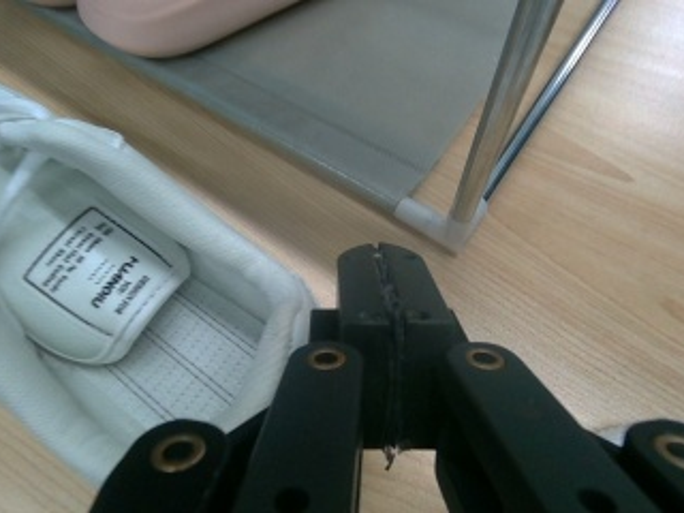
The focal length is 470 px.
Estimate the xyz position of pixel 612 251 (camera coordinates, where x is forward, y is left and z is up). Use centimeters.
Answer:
(21.3, -12.4, 0.3)

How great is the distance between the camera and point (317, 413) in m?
0.061

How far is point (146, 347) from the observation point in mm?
197

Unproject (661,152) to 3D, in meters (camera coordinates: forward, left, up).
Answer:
(0.232, -0.160, 0.052)

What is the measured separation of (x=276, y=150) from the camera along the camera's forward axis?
24.8 cm

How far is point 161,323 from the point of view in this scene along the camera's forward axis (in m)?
0.201

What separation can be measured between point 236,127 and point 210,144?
1.7 centimetres

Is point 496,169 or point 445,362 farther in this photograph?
point 496,169

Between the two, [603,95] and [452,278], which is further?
[603,95]

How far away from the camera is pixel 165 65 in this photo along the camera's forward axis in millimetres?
273

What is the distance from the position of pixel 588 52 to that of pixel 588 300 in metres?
0.150

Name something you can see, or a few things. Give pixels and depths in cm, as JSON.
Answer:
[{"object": "rack leg", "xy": [499, 105], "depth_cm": 13.5}]

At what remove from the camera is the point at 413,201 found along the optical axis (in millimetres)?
220

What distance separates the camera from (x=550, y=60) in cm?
26.2

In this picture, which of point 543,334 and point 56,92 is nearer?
point 543,334

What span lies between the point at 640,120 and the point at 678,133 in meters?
0.019

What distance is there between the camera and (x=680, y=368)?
190 millimetres

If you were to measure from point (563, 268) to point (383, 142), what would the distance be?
0.106m
